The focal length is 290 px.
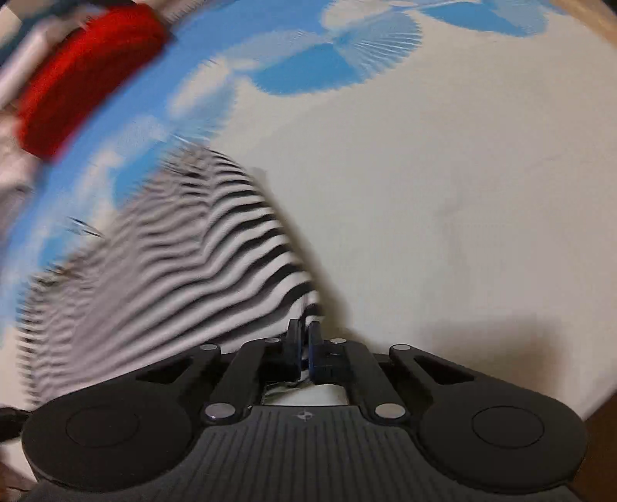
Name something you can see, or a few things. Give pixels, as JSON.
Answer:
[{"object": "striped shirt", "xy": [170, 251]}]

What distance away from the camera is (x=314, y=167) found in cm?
25.7

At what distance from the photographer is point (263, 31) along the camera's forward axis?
0.431m

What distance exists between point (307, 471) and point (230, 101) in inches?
16.80

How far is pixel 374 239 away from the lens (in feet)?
0.698

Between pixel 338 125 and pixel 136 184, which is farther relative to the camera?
pixel 136 184

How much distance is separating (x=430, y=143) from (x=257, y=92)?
0.809 ft

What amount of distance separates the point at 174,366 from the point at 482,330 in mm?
180

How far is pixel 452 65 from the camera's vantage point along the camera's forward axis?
0.811 feet

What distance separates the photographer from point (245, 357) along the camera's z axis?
0.275ft

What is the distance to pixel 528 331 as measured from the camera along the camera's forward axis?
150 mm

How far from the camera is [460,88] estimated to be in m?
0.233

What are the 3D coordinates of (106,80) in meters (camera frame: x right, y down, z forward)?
(-0.594, -0.537, 0.567)

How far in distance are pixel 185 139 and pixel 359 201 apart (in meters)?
0.284

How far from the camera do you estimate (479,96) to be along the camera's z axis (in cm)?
22.1

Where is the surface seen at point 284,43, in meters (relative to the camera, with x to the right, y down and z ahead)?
(-0.039, -0.363, 0.379)

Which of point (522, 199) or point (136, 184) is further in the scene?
point (136, 184)

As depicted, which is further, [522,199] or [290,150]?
[290,150]
